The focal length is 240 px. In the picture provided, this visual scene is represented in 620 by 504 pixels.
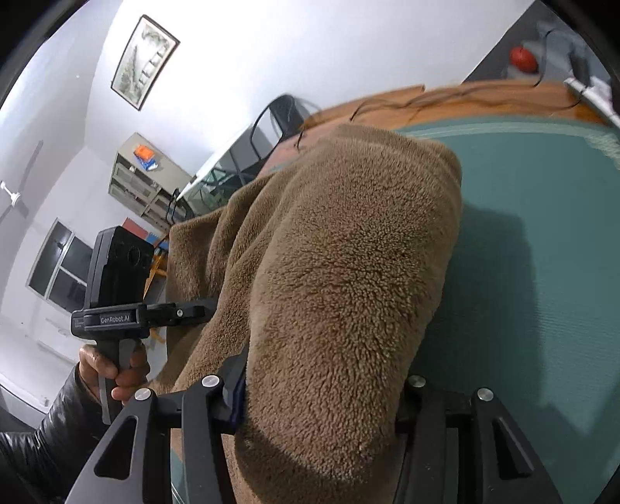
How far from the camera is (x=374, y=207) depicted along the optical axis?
10.6cm

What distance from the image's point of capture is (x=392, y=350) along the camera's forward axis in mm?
75

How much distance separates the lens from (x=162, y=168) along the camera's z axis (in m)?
2.39

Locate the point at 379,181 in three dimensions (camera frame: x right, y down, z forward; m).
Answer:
(0.034, -0.046, 0.114)

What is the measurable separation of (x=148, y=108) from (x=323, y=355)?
305.3cm

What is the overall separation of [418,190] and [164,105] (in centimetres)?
283.5

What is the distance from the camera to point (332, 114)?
4.692 ft

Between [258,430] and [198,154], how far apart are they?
2.96m

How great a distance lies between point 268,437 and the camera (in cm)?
7.0

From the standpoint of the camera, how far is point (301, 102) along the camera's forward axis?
1.57 m

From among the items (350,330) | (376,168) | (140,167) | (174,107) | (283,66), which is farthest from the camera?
(140,167)

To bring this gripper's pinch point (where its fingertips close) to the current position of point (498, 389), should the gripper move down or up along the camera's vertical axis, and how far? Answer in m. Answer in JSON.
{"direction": "down", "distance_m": 0.053}

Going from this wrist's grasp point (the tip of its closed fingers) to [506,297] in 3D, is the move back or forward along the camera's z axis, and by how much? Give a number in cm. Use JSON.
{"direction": "forward", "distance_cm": 2.5}

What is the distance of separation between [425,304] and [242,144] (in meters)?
2.25

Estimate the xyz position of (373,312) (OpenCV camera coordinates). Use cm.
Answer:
(2.1, 1.4, 8.0)

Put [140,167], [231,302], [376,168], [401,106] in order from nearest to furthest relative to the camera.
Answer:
[376,168], [231,302], [401,106], [140,167]

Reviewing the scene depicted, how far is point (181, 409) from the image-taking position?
0.217ft

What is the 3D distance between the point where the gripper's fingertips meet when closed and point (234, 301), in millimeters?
54

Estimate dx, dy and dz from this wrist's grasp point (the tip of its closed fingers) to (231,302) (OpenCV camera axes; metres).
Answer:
(-0.052, -0.017, 0.013)

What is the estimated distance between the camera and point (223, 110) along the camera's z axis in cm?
175.0

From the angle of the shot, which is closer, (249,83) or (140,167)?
(249,83)

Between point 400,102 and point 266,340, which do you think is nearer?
point 266,340

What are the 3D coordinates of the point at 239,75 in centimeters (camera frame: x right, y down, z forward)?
(-60.2, -159.7, 140.4)

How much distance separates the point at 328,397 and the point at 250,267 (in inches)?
3.97

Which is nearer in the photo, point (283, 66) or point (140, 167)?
point (283, 66)

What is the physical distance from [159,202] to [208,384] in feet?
11.66

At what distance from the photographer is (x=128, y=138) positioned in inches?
82.27
